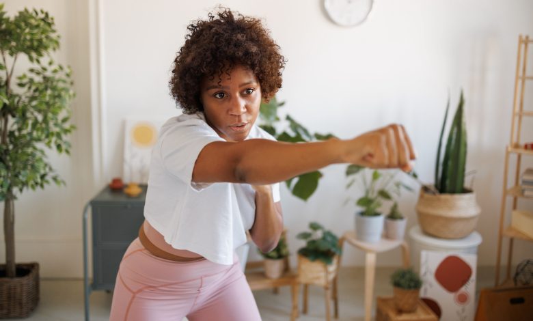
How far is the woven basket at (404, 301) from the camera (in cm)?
272.5
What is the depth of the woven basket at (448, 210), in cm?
304.3
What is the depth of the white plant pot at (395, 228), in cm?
306.8
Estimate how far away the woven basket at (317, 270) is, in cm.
287.9
